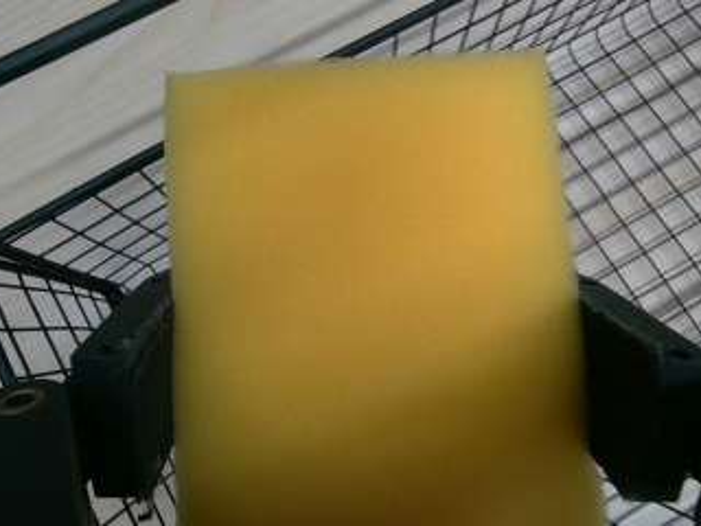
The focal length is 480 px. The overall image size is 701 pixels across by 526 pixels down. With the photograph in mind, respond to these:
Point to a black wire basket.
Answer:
[673,143]

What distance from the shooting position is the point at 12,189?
0.651 ft

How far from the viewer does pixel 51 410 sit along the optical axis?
0.059 metres

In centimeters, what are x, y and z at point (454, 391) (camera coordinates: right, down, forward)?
(1.7, 2.1, 7.9)

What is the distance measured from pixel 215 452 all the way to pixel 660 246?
0.189 m

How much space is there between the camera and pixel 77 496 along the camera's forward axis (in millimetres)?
47

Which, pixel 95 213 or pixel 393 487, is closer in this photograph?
pixel 393 487

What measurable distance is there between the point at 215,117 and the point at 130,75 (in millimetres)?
159

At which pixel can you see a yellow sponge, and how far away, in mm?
(364, 296), 79 mm

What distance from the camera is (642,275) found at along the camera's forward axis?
0.191m

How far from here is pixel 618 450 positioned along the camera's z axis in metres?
0.076

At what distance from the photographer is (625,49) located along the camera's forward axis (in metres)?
0.208

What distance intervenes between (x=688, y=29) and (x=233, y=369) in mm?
241

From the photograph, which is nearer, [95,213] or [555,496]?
[555,496]

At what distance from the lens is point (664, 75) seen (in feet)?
0.676

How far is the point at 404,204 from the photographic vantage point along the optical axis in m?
0.081

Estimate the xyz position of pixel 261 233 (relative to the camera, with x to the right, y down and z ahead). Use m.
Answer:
(-0.015, -0.005, 0.079)
